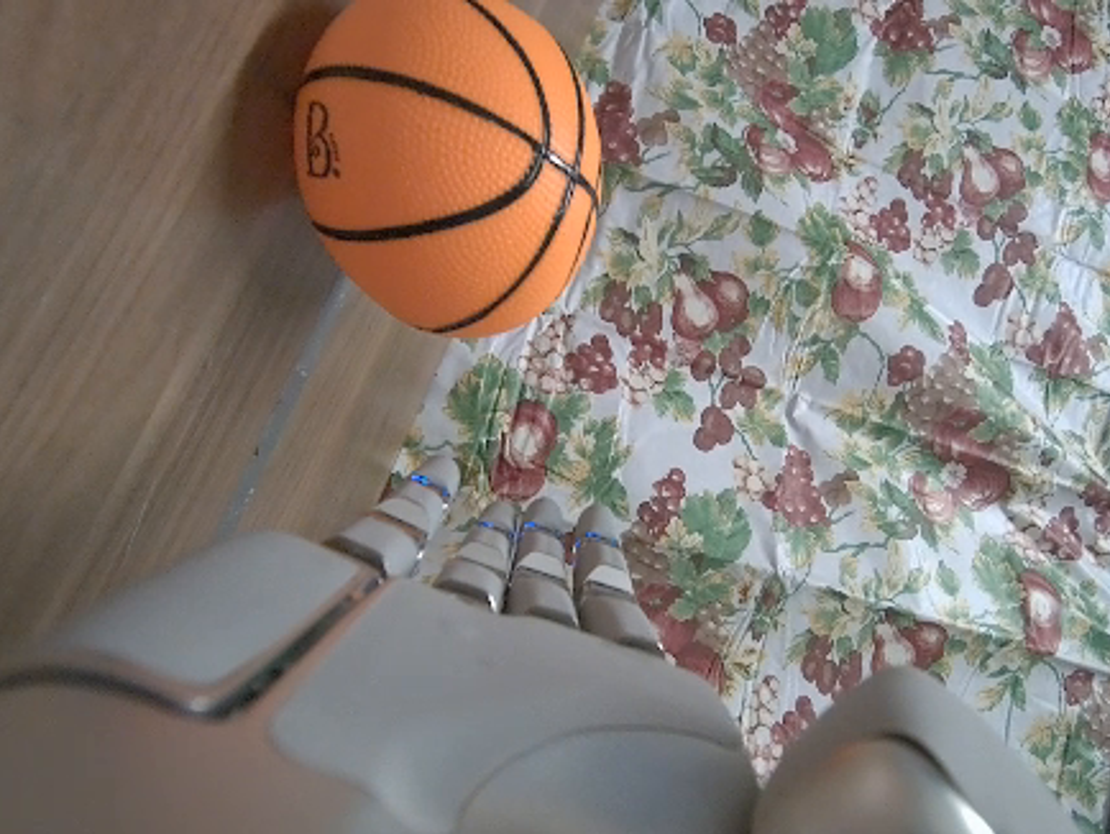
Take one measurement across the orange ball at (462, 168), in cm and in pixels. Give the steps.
Real size ≈ 9.9 cm
Edges: (297, 168), (597, 168)
Size in the image = 597 - 297 = 300 px
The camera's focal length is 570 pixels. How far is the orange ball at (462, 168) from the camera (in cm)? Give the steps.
Distance from the camera = focal length * real size / size in the image = 570 * 9.9 / 300 = 18.8 cm
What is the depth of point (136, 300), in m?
0.166
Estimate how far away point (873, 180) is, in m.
0.679
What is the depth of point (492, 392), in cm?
54.4
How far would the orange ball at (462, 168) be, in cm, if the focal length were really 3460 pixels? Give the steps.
Distance from the camera = focal length * real size / size in the image = 3460 * 9.9 / 300 = 114.2 cm
